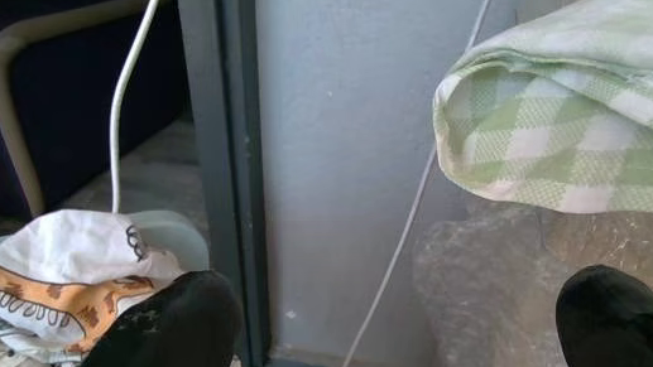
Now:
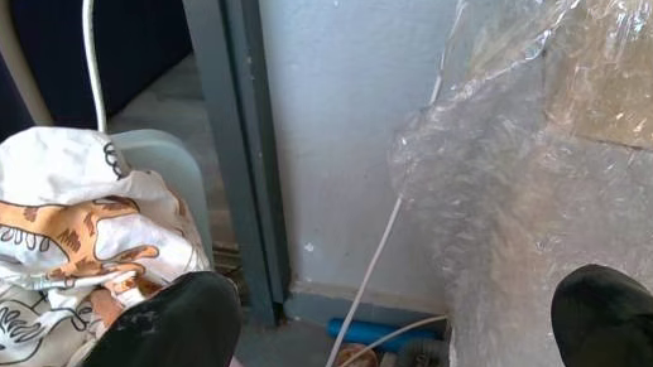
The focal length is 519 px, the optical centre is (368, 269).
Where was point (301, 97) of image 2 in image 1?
[292, 174]
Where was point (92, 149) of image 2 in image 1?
[115, 231]
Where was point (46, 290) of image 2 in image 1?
[59, 363]
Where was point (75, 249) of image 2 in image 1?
[92, 324]
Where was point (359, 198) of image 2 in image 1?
[343, 269]
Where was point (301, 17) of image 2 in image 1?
[297, 103]
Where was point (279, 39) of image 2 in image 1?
[275, 122]
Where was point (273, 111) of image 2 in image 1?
[265, 185]
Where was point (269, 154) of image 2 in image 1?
[259, 225]
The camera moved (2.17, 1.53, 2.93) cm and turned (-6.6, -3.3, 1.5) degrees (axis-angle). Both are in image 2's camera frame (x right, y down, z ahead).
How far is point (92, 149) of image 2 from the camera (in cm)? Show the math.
In image 1: (115, 231)
Lens distortion: small
Without the rotation = (115, 231) rotated by (6.6, 3.3, -1.5) degrees = (146, 178)
Disparity in x = 146 − 92 = 54 px
Pixels from centre = 146 − 368 = -222 px
Depth = (focal length × move right − pixels from centre × move ahead) / disparity = (519 × 2.17 − (-222) × 2.93) / 54 = (1126.23 − (-650.46)) / 54 = 1776.69 / 54 = 32.9 cm
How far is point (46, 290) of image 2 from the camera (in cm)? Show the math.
In image 1: (59, 363)
Lens distortion: small
Without the rotation = (59, 363) rotated by (6.6, 3.3, -1.5) degrees = (104, 308)
Disparity in x = 104 − 46 = 58 px
Pixels from centre = 104 − 368 = -264 px
Depth = (focal length × move right − pixels from centre × move ahead) / disparity = (519 × 2.17 − (-264) × 2.93) / 58 = (1126.23 − (-773.52)) / 58 = 1899.75 / 58 = 32.8 cm
